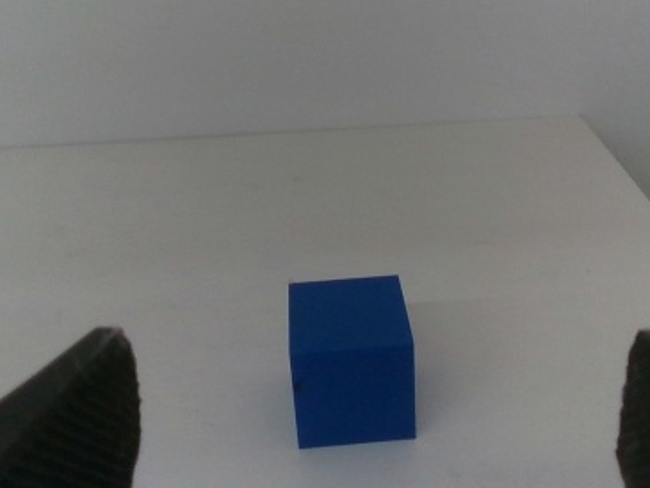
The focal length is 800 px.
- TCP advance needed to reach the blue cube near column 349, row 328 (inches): 7.2
